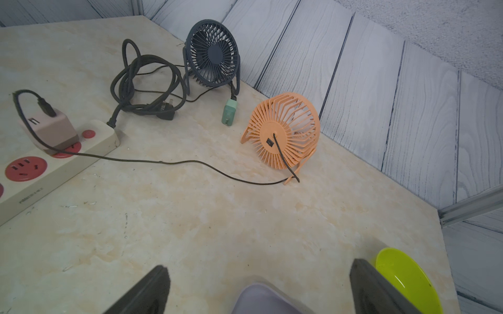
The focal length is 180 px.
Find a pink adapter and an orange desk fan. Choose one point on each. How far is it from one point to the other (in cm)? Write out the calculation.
Pink adapter: pixel (49, 127), depth ≈ 21.9 cm
Orange desk fan: pixel (285, 130), depth ≈ 31.8 cm
Offset in the image plane ≈ 31.4 cm
Depth offset = 31.8 − 21.9 = 9.9 cm
Distance = √(offset in the image plane² + depth offset²) = √(31.4² + 9.9²) = 32.9 cm
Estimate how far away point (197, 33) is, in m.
0.39
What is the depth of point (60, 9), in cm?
46.2
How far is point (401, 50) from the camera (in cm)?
37.4
